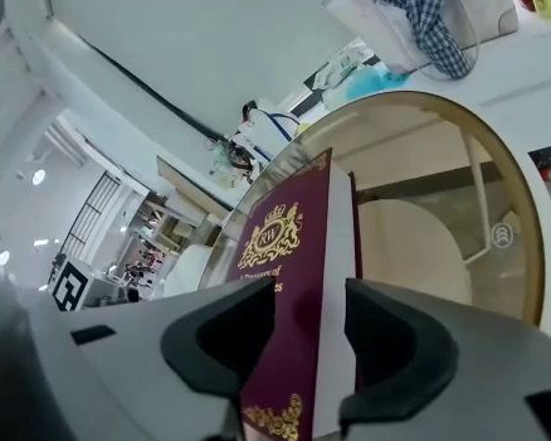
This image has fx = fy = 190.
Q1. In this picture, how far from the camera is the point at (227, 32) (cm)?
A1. About 50.5 centimetres.

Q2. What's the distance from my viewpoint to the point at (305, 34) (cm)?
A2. About 41.1 centimetres.

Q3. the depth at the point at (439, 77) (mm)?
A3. About 203 millimetres.

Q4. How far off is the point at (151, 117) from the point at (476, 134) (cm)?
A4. About 159.2 centimetres.

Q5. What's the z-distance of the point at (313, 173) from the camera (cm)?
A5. About 15.7 centimetres.

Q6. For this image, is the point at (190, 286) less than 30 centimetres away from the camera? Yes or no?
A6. No.

